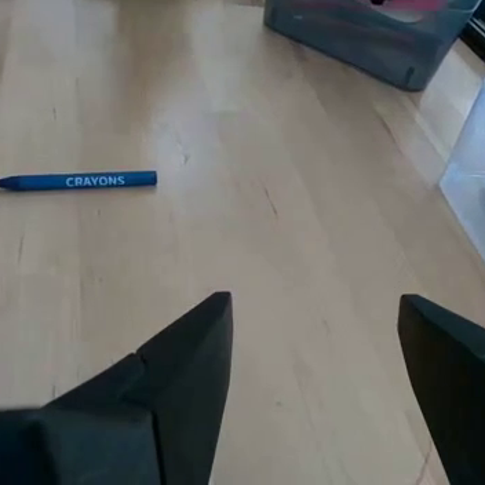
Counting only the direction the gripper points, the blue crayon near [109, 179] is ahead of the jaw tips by 164 mm.
